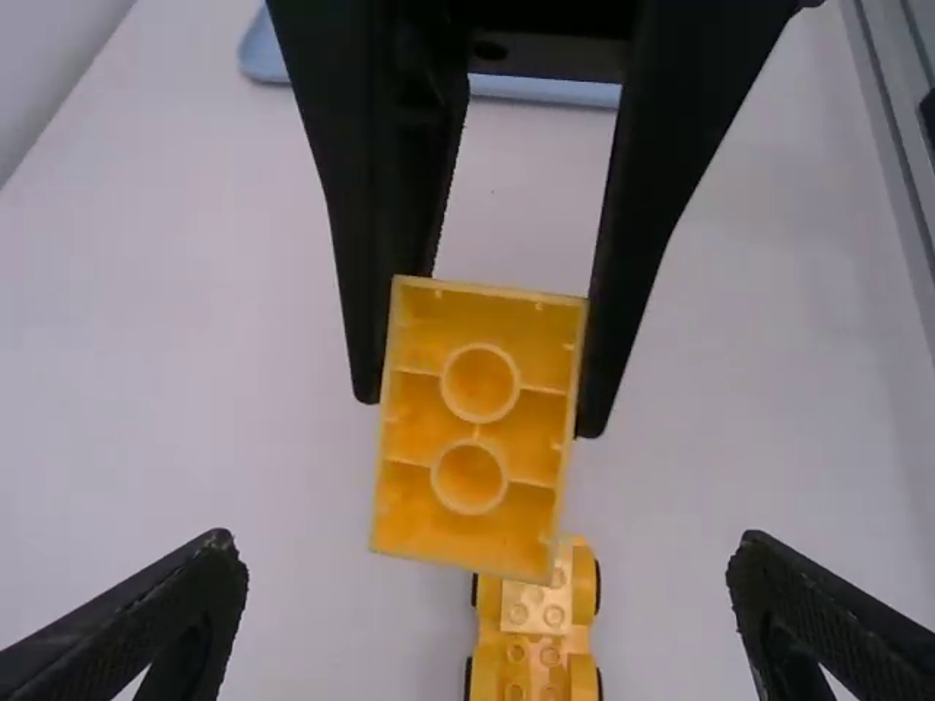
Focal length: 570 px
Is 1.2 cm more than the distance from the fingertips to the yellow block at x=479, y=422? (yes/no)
no

